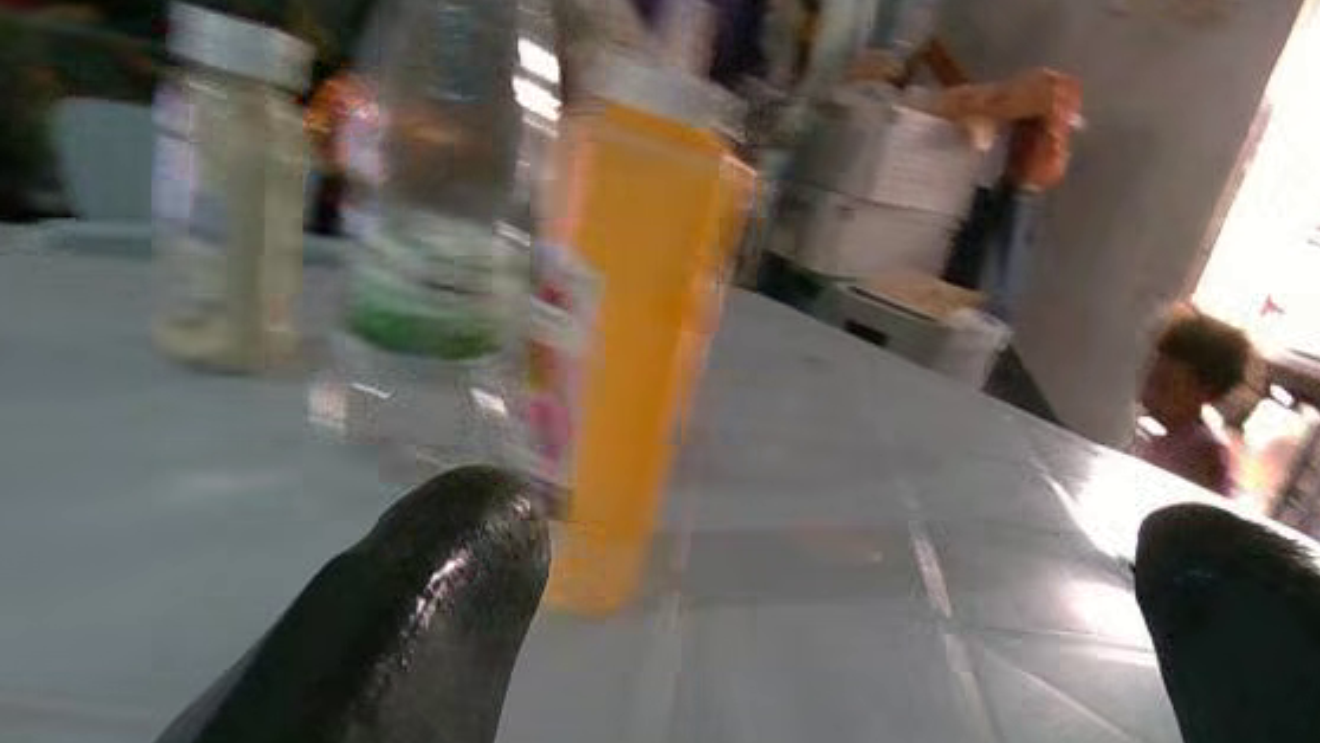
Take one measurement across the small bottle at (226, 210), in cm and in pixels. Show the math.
Real size ≈ 13.7 cm
Opposite edges: (220, 370), (235, 20)
Size in the image = √((235 − 220)² + (370 − 20)²) = 350 px
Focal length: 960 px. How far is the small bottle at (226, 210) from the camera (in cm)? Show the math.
Depth = focal length × real size / size in the image = 960 × 13.7 / 350 = 37.6 cm
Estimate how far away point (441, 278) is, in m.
0.32
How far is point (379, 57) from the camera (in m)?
0.31
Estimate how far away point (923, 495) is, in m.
0.51
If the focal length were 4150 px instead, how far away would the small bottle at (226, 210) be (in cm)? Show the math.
Depth = focal length × real size / size in the image = 4150 × 13.7 / 350 = 162.4 cm
